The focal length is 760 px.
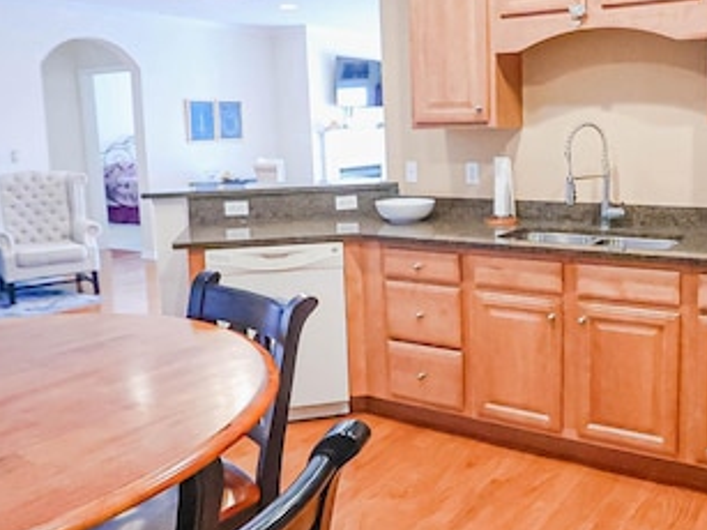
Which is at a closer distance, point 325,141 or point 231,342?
point 231,342

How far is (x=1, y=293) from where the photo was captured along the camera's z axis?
7023 millimetres

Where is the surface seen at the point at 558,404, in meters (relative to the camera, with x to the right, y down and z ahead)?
(0.82, 0.56, 2.96)

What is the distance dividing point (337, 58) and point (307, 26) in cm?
63

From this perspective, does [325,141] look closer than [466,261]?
No

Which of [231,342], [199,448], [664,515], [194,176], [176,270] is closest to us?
[199,448]

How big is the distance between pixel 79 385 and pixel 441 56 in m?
2.31

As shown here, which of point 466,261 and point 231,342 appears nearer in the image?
point 231,342

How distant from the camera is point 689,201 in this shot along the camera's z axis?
3036mm

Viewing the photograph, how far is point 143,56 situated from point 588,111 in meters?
5.78

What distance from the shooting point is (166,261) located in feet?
12.0

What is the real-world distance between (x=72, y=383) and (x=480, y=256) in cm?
184

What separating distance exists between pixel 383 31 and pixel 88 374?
107 inches

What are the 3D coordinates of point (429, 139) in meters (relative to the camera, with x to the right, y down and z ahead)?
(0.40, -0.65, 3.87)

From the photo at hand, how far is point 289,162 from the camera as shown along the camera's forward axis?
9416 mm

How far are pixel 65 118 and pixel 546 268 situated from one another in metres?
7.46

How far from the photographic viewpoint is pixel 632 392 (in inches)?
108

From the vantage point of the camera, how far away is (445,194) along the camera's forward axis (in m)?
3.85

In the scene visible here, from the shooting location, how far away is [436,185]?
3876 millimetres

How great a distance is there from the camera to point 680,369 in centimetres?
260

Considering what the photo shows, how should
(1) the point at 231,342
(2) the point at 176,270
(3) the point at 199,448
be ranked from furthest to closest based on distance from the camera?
1. (2) the point at 176,270
2. (1) the point at 231,342
3. (3) the point at 199,448

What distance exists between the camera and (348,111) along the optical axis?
9.69 metres

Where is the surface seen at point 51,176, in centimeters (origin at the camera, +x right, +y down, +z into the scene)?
(-258, -78, 707)
